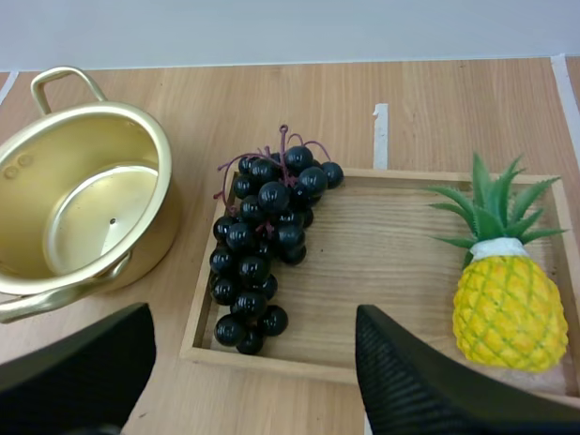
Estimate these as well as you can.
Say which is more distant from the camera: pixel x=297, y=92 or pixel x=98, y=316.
pixel x=297, y=92
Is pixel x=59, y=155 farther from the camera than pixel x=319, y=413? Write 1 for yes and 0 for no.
1
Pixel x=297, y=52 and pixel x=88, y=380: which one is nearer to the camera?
pixel x=88, y=380
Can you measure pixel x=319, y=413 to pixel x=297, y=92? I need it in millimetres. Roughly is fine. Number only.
292
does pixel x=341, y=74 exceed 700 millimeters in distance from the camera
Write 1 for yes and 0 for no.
0
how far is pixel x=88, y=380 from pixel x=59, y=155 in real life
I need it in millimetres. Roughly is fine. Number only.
306
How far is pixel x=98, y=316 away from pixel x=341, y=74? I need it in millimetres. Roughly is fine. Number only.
319
